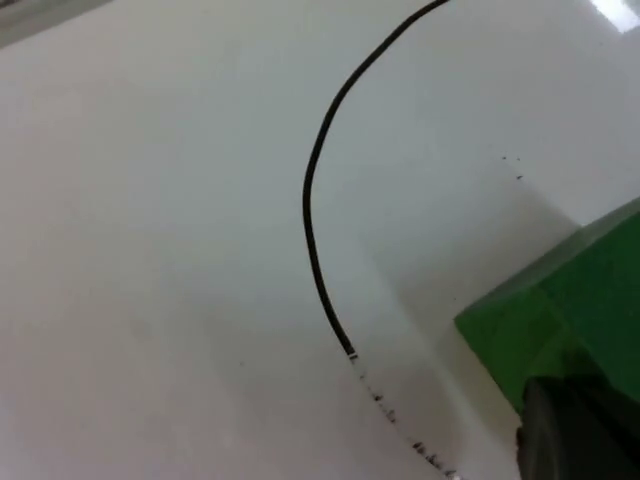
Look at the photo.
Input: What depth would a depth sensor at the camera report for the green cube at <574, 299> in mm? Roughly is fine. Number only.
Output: 120
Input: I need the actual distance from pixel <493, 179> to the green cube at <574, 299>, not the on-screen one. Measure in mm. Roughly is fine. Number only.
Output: 73
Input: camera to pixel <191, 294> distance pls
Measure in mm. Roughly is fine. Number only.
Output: 167
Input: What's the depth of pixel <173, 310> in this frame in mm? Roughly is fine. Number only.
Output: 166
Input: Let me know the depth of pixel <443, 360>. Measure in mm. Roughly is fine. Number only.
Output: 169
